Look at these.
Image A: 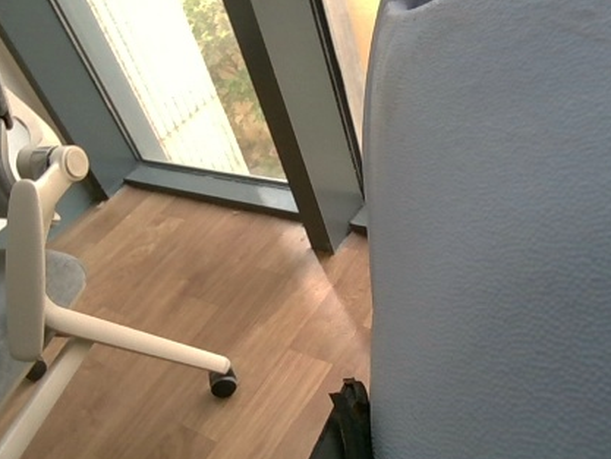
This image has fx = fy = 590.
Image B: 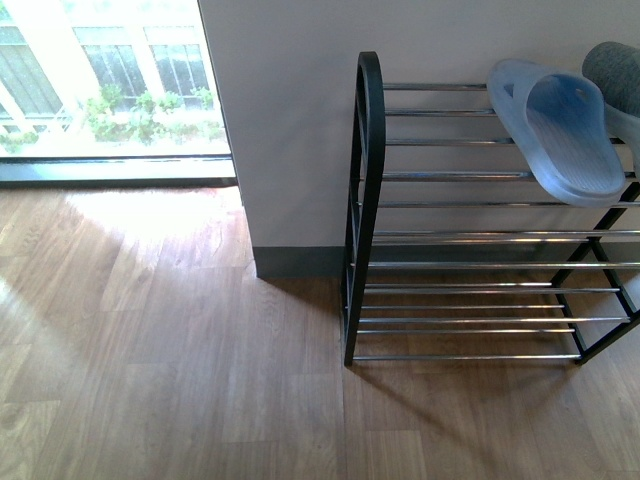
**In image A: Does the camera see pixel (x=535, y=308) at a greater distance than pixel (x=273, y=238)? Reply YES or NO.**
NO

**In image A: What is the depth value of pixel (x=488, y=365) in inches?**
2.5 inches, roughly.

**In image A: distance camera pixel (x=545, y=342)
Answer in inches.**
About 2.4 inches.

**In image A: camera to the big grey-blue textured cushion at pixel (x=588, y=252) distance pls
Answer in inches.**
2.4 inches.

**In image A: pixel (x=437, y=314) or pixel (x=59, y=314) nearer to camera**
Pixel (x=437, y=314) is closer.

